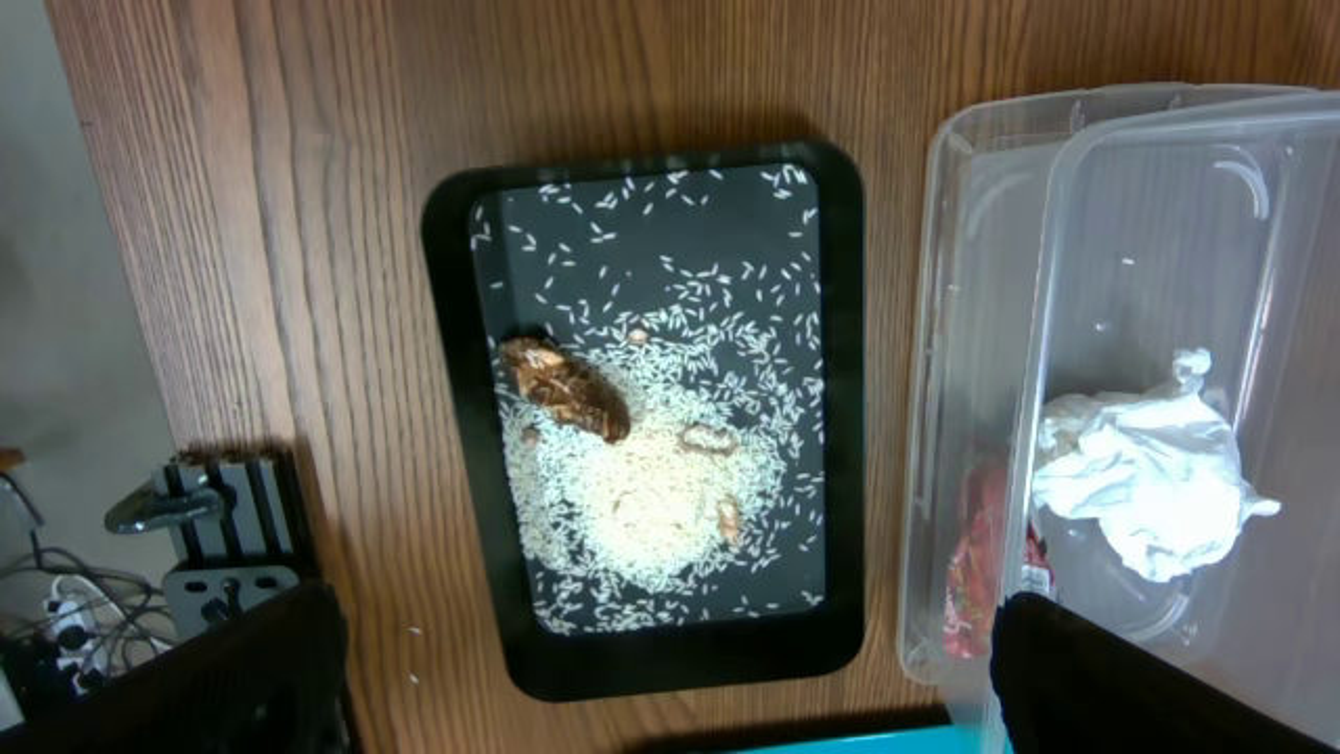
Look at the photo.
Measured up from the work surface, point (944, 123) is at 0.0 centimetres.
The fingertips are 25.1 centimetres off the work surface.
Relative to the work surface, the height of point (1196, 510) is 6.6 centimetres.
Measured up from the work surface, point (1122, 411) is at 4.3 centimetres.
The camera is 33.2 centimetres above the work surface.
